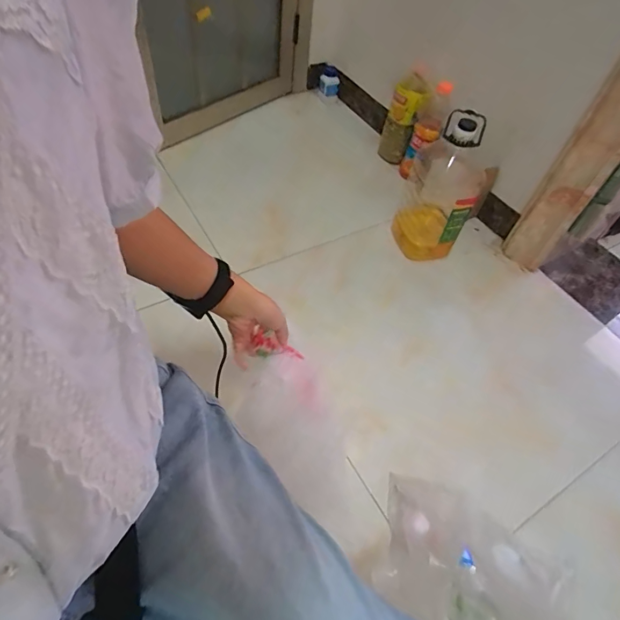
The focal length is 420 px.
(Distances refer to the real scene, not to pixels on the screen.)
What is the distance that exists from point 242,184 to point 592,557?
4.573ft

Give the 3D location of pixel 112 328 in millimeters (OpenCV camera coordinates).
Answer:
(-105, 10, 224)

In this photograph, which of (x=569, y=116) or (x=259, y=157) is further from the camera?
(x=259, y=157)

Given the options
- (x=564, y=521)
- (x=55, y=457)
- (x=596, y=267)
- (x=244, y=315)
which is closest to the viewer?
(x=55, y=457)

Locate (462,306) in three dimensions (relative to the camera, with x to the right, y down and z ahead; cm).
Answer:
(40.3, -0.9, 112.0)

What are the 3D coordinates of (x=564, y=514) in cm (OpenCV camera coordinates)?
(51.1, 41.0, 85.1)

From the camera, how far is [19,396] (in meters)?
0.182

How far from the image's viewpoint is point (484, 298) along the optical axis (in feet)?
3.746

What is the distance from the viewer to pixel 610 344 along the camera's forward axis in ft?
3.460

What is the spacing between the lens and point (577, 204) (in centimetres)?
106.2

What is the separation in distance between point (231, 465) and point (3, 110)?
0.315 meters

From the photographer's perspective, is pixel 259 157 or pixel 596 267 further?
pixel 259 157

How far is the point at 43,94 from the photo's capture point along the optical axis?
16.3 centimetres

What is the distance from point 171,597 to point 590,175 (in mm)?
1164

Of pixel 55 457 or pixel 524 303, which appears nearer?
pixel 55 457

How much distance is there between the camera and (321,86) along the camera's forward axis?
1703mm

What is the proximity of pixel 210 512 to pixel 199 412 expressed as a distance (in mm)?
94

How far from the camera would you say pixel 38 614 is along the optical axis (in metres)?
0.249

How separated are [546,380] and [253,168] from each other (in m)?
1.147

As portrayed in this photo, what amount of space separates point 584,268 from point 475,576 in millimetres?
936

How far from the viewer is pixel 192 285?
49.6cm

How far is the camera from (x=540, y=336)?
1.059 m

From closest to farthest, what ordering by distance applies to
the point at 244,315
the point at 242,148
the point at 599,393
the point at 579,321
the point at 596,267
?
the point at 244,315 → the point at 599,393 → the point at 579,321 → the point at 596,267 → the point at 242,148
